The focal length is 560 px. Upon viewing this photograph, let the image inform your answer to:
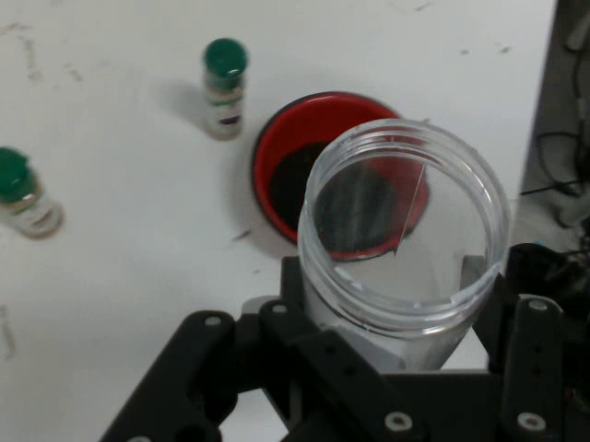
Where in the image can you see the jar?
(406, 258)

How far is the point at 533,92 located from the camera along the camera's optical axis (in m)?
0.587

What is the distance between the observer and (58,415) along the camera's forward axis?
435 millimetres

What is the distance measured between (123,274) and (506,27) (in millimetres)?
477

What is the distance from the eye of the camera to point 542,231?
1.190 metres

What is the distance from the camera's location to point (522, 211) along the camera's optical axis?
1.202 meters

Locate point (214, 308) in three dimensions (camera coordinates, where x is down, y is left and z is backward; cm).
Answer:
(7.5, 6.9, -47.4)

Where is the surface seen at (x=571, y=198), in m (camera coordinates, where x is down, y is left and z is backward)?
(-0.048, -0.598, -1.223)

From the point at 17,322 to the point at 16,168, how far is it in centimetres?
13.7

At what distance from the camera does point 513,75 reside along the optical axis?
59.3 centimetres

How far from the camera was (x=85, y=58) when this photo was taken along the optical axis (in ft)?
1.805

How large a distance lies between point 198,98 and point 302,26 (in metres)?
0.141

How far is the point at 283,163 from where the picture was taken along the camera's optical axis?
50.3 centimetres

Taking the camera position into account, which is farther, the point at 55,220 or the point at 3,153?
the point at 55,220

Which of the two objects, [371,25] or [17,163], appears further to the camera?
[371,25]

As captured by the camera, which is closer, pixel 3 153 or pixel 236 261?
pixel 3 153

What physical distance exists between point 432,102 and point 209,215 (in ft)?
0.839

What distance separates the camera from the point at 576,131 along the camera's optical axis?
1277 mm
